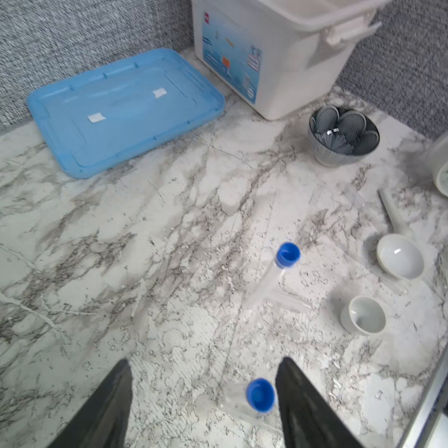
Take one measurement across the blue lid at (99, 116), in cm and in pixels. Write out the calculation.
Real size ≈ 33.7 cm
Opposite edges: (46, 141), (198, 72)
Apparent size = sqrt((198 - 46)^2 + (141 - 72)^2) = 167 px
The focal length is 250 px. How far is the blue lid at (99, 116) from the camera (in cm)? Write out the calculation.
Depth = focal length * real size / apparent size = 250 * 33.7 / 167 = 50.4 cm
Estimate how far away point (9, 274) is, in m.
0.337
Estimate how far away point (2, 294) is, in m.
0.324
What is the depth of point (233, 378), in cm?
28.9
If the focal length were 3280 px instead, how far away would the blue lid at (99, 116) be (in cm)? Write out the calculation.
Depth = focal length * real size / apparent size = 3280 * 33.7 / 167 = 661.9 cm
